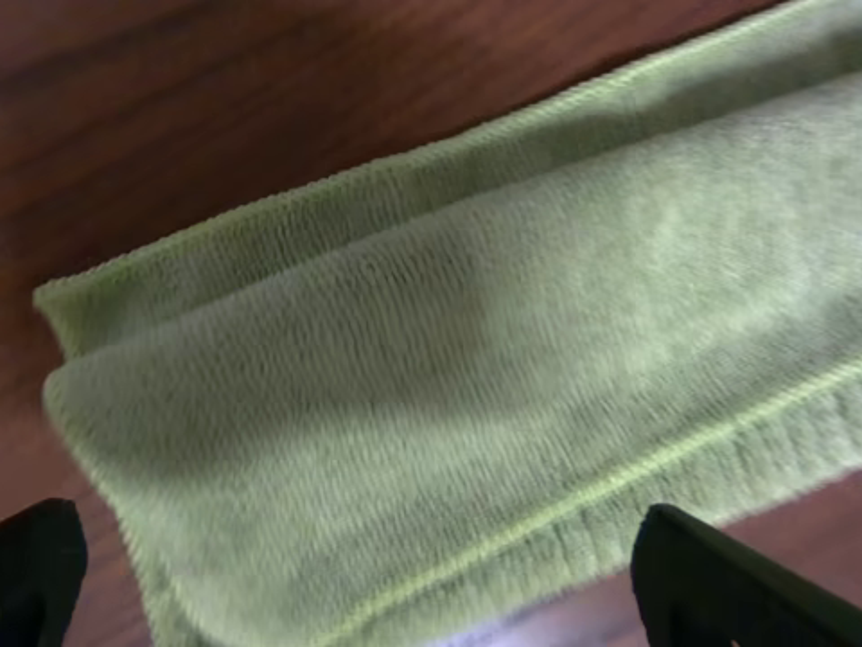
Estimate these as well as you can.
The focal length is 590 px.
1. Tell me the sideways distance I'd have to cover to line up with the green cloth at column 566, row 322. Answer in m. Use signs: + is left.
-0.05
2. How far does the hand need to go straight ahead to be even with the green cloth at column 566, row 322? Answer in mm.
58
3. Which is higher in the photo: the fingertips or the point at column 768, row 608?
the fingertips
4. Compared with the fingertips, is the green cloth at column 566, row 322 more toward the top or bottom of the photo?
top
